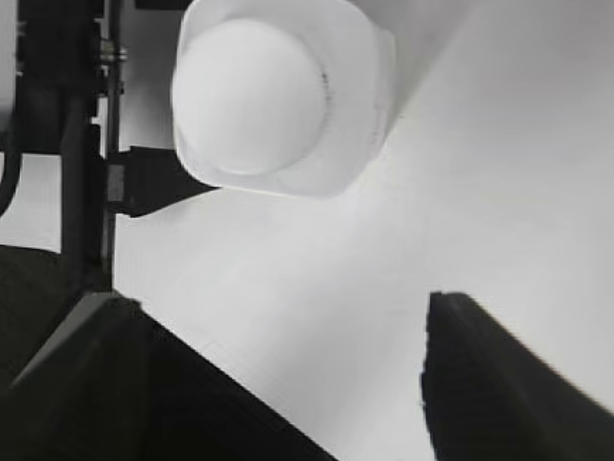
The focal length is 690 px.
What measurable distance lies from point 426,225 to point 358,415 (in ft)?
0.31

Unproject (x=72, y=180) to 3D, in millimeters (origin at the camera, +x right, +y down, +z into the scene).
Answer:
(-82, -18, 241)

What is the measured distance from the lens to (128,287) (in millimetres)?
332

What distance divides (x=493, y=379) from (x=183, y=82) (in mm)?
112

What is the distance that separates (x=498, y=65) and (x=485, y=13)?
0.02m

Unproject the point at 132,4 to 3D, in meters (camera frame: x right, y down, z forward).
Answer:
(-0.075, -0.097, 0.294)

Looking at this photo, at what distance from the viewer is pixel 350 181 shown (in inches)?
7.79

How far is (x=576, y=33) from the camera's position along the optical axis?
259mm

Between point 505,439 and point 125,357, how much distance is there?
5.7 centimetres

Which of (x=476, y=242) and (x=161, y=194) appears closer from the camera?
(x=161, y=194)

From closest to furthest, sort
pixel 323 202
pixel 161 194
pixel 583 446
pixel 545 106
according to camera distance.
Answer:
pixel 583 446 < pixel 161 194 < pixel 545 106 < pixel 323 202

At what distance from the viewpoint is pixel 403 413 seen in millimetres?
315

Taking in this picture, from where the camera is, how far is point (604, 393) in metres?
0.29

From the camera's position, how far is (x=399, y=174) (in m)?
0.29

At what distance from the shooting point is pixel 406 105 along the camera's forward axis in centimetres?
28.0

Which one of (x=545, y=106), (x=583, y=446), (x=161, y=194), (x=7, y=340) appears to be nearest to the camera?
(x=583, y=446)

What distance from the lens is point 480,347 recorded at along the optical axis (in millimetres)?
99

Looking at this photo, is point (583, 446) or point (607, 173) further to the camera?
point (607, 173)

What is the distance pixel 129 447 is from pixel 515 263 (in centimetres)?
20.9

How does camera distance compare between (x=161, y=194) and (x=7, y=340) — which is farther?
(x=7, y=340)

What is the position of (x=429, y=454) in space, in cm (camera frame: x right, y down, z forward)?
(5.5, 10.0, 31.8)

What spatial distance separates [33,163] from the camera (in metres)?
0.33

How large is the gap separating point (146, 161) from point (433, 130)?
0.12 meters
